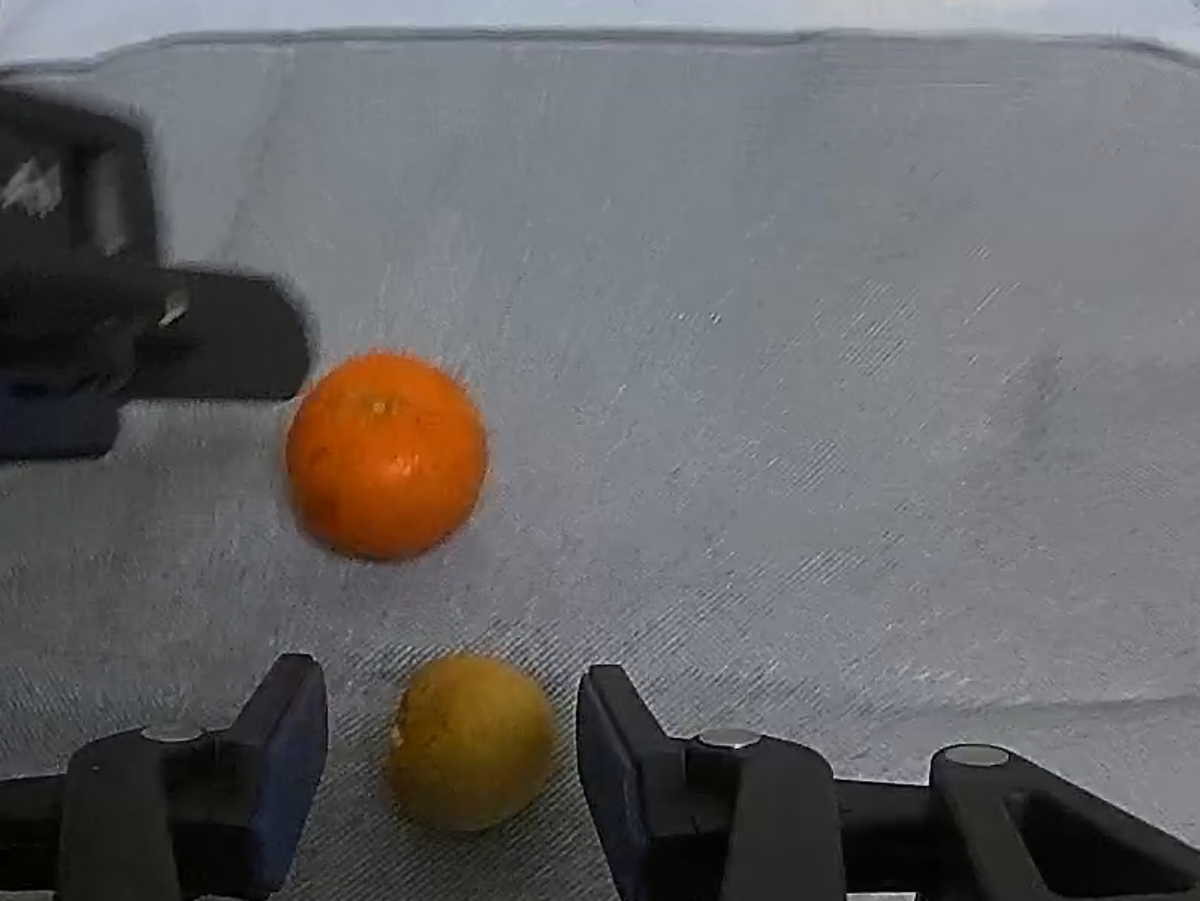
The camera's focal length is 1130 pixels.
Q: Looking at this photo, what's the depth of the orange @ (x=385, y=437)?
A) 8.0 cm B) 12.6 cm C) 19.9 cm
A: C
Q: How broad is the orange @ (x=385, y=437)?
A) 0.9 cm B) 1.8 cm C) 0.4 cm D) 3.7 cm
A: D
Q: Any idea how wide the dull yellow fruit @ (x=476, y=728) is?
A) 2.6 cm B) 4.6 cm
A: A
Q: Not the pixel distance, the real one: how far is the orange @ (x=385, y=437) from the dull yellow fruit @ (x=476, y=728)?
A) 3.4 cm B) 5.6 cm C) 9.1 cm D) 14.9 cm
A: B
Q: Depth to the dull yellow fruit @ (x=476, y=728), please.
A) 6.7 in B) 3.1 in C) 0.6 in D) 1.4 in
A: A
